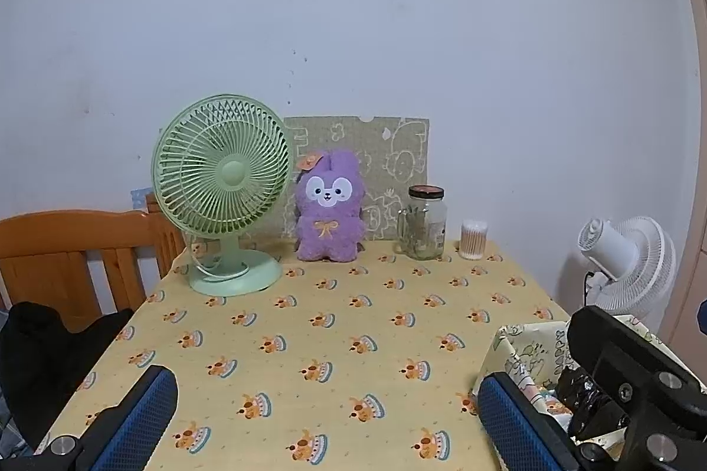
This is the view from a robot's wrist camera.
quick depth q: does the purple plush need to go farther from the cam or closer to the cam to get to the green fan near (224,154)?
closer
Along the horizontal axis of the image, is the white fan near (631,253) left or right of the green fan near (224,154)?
right
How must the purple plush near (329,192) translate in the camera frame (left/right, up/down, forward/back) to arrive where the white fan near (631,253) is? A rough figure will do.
733 mm right / 113 mm down / 49 mm back
